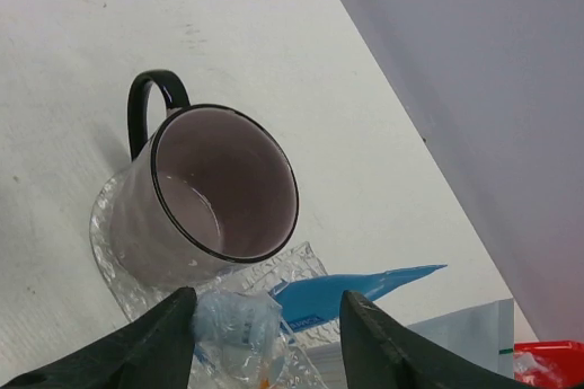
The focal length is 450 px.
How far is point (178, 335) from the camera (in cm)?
12.4
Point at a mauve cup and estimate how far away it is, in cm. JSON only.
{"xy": [206, 202], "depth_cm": 30.9}
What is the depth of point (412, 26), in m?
0.529
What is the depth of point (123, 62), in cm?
32.1
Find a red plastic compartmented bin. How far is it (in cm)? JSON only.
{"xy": [567, 364], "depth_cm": 48.4}
